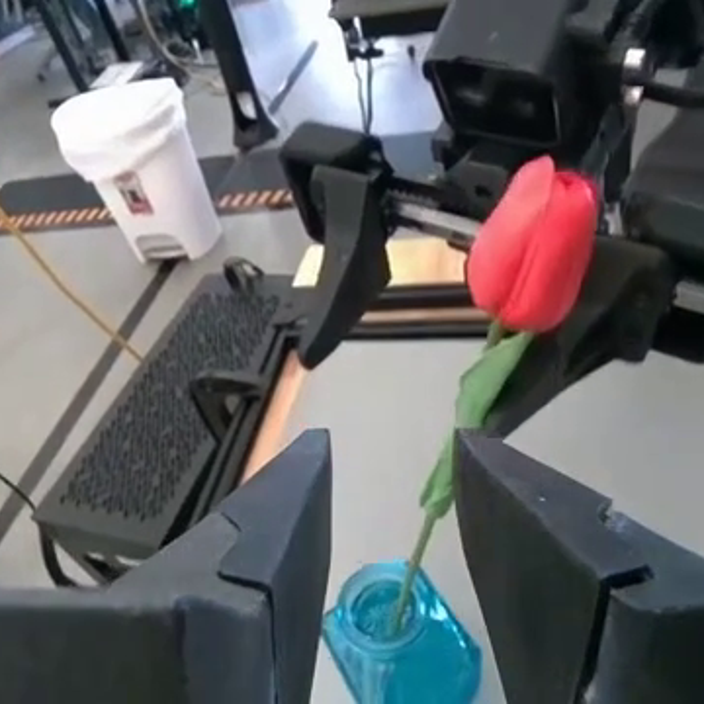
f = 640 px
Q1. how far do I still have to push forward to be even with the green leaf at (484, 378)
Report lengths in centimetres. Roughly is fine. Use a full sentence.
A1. To be level with the green leaf at (484, 378), the gripper must still advance 8 centimetres.

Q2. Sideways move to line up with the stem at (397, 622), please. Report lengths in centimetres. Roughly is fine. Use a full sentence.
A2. Seen from the wrist camera, the stem at (397, 622) is offset from the fingertips by 2 centimetres right.

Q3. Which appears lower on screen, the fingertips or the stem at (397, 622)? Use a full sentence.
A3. The stem at (397, 622) is lower in the image.

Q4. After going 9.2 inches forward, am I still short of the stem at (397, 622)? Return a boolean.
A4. False

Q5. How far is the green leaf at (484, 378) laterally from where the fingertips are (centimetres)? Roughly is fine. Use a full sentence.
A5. Lining my fingers up with the green leaf at (484, 378) takes a sideways move of 3 centimetres right.

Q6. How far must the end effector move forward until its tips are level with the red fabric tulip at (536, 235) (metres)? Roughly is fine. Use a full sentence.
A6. The red fabric tulip at (536, 235) lies ahead of the gripper tips, along the gripper axis, by 0.07 metres.

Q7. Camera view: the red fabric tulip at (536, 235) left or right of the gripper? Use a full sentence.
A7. The red fabric tulip at (536, 235) lies to the gripper's right.

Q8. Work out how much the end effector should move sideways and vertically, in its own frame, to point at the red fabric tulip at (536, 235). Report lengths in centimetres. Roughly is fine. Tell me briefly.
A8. Move 4 centimetres right and 3 centimetres up.

